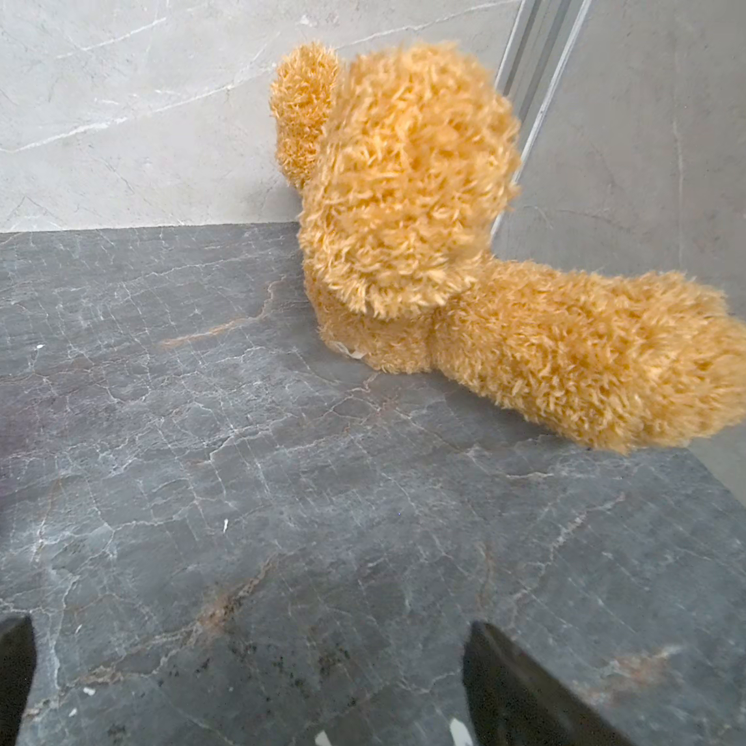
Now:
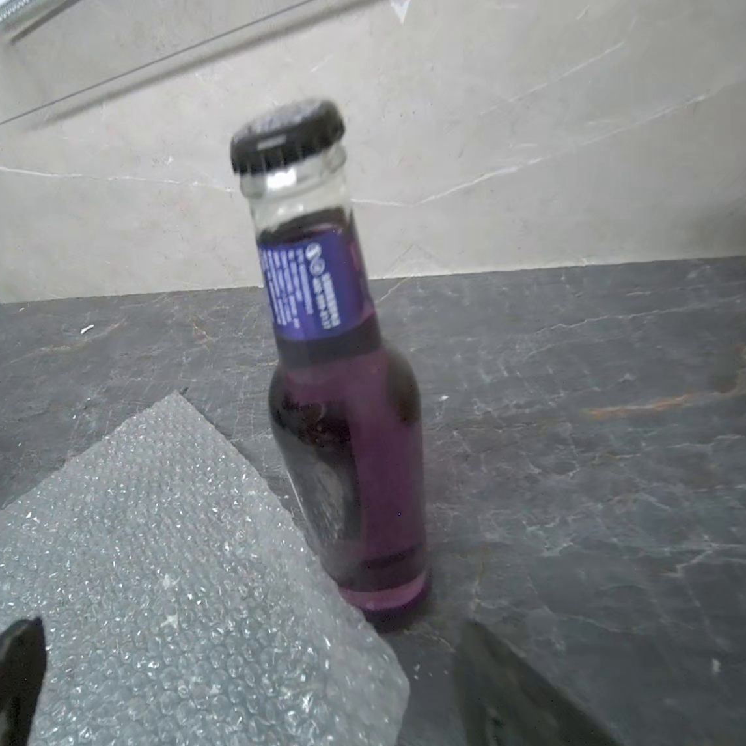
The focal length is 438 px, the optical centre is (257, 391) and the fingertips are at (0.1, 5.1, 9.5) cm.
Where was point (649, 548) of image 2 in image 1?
[193, 445]
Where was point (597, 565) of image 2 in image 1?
[154, 471]
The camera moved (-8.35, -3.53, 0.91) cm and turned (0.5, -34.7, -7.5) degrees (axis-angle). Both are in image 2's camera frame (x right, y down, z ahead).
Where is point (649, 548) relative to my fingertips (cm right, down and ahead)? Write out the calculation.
Match in image 1: (193, 445)
Lens distortion: small
Without the rotation = (193, 445) rotated by (-0.5, 34.7, 7.5) degrees = (465, 464)
Shift in x = 465 - 649 = -184 px
Pixels from centre = 465 - 257 = 208 px
Depth = (focal length · move right - pixels from centre · move ahead) / shift = (438 · (-8.35) - 208 · 0.91) / (-184) = (-3657.3 - 189.28) / (-184) = -3846.58 / (-184) = 20.9 cm
Right of the camera ≈ 18.8 cm
Down from the camera ≈ 7.0 cm
Offset = (right, down, depth) - fingertips = (18.8, 7.0, 20.9) - (0.1, 5.1, 9.5) = (18.7, 1.9, 11.4) cm
If I closed now, would that point be between the fingertips? no
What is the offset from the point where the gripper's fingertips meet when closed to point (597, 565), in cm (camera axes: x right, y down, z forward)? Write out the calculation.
Match in image 1: (154, 471)
Lens distortion: small
Without the rotation = (154, 471) rotated by (-0.5, 34.7, 7.5) degrees = (418, 482)
Shift in x = 418 - 597 = -179 px
Pixels from centre = 418 - 257 = 161 px
Depth = (focal length · move right - pixels from centre · move ahead) / shift = (438 · (-8.35) - 161 · 0.91) / (-179) = (-3657.3 - 146.51) / (-179) = -3803.81 / (-179) = 21.3 cm
Right of the camera ≈ 16.6 cm
Down from the camera ≈ 7.9 cm
Offset = (right, down, depth) - fingertips = (16.6, 7.9, 21.3) - (0.1, 5.1, 9.5) = (16.5, 2.8, 11.8) cm
If I closed now, would that point be between the fingertips? no
